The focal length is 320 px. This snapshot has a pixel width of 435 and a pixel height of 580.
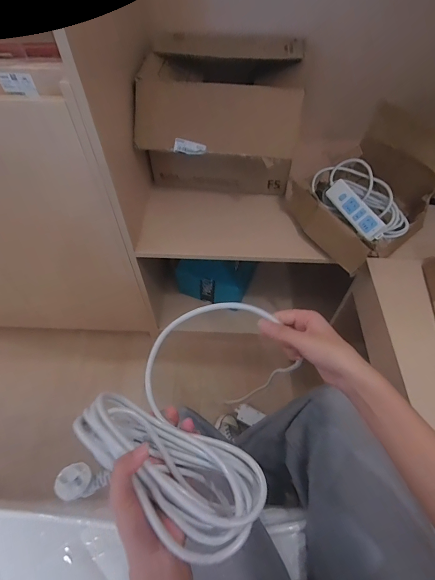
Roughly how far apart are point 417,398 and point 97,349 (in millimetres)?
999

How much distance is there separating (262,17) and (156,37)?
14.25 inches

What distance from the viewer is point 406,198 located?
32.84 inches

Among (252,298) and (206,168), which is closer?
(206,168)

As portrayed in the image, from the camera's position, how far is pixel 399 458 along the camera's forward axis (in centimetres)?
34.4

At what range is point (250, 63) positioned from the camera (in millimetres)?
811

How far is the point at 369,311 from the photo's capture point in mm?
763

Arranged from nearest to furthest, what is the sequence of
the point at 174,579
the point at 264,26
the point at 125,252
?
the point at 174,579 → the point at 125,252 → the point at 264,26

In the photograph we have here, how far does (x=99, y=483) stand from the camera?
0.336 metres

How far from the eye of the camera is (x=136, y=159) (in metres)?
0.876

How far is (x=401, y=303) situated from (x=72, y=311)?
100.3 centimetres

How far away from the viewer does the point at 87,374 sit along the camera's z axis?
1149 millimetres

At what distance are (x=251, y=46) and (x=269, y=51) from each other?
5.0 cm

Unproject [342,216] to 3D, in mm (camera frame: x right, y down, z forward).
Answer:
(310, -182, 797)

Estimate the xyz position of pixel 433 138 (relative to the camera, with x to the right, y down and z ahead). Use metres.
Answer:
(0.498, -0.348, 0.742)

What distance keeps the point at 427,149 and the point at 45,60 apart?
81.4 cm

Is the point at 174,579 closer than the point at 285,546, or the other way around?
the point at 174,579

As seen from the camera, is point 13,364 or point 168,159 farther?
point 13,364

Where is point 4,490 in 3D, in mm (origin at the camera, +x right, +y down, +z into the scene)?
(-608, 575, 922)

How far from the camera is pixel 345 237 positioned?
745mm

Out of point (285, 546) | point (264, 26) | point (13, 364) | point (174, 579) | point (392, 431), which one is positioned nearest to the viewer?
point (174, 579)

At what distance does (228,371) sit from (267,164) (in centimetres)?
64.8

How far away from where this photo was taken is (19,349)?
1150 mm
